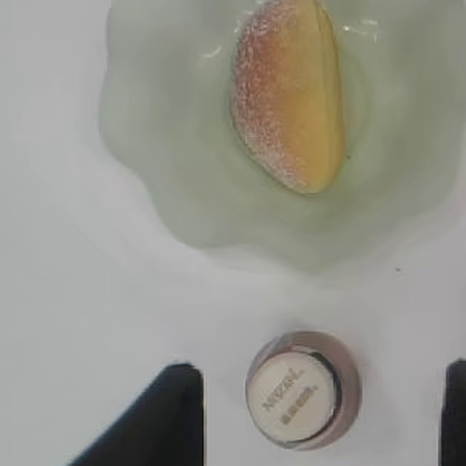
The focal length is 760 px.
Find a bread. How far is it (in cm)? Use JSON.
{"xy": [286, 102], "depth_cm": 41.1}
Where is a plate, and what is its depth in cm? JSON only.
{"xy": [412, 50], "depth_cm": 46.0}
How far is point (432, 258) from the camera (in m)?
0.455
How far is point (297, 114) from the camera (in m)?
0.411
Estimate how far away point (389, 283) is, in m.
0.453
